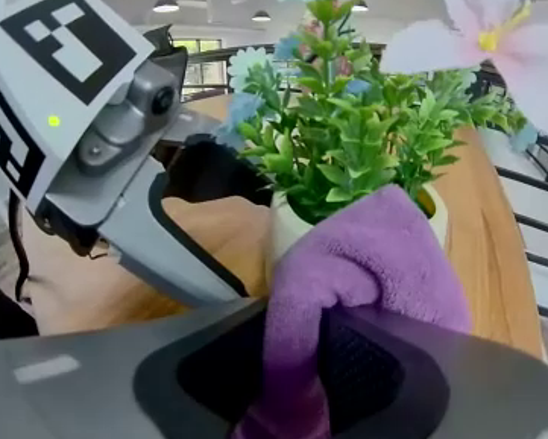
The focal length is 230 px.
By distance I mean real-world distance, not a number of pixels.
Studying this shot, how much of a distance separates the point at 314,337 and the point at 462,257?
0.192m

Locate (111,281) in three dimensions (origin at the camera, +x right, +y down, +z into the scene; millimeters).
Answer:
(-155, 62, 198)

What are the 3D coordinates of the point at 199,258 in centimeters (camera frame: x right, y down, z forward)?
(-3.8, 2.0, 11.5)

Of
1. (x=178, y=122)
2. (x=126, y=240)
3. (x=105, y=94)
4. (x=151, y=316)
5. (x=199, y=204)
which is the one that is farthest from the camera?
(x=199, y=204)

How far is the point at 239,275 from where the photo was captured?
7.88 inches

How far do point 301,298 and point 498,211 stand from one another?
1.052 feet

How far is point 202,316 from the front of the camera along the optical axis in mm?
80

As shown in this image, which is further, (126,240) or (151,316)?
(151,316)

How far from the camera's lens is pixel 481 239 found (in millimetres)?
196

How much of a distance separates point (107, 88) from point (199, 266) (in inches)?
3.62

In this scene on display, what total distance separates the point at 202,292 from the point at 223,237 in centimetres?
12.8

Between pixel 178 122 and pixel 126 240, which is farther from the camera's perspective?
pixel 178 122

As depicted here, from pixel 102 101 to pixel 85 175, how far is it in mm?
34

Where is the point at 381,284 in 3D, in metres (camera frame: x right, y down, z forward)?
(0.041, 0.026, 0.082)

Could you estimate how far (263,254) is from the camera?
0.218 meters

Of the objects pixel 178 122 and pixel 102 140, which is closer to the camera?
pixel 102 140

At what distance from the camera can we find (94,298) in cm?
18.3

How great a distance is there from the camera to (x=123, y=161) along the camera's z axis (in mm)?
99

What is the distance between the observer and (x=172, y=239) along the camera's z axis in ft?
0.358

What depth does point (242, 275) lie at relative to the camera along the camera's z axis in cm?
20.0

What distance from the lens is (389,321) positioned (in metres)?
0.074

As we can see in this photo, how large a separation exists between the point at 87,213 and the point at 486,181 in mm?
475

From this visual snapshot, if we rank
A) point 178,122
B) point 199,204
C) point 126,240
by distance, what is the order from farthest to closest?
point 199,204 > point 178,122 > point 126,240
